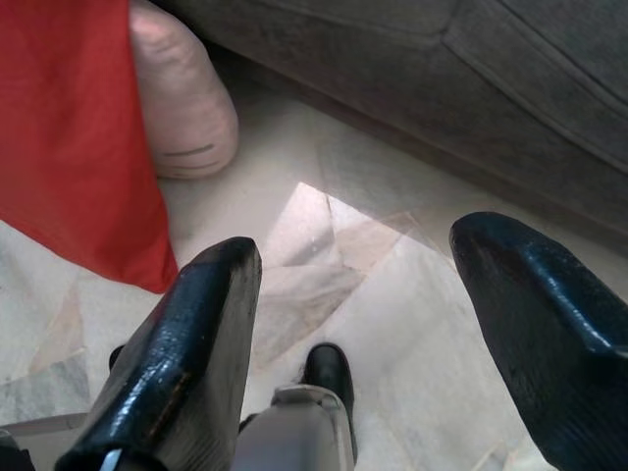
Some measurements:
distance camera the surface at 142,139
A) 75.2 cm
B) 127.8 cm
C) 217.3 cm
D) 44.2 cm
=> D) 44.2 cm
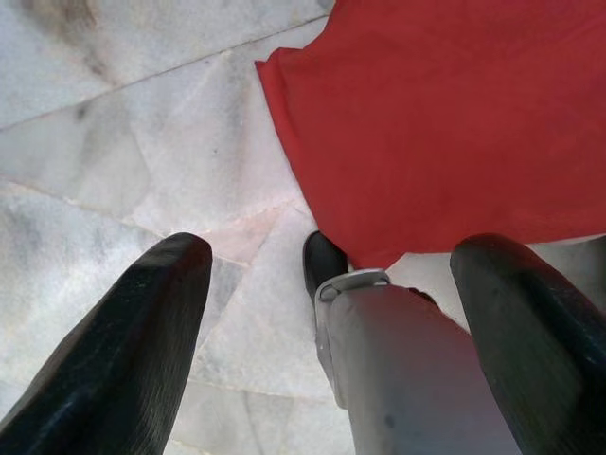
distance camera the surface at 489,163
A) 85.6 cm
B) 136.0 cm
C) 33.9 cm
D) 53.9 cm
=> C) 33.9 cm
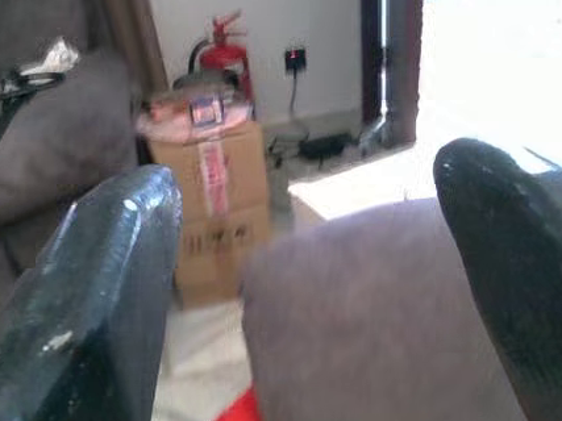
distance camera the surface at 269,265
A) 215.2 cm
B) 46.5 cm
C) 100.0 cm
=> B) 46.5 cm
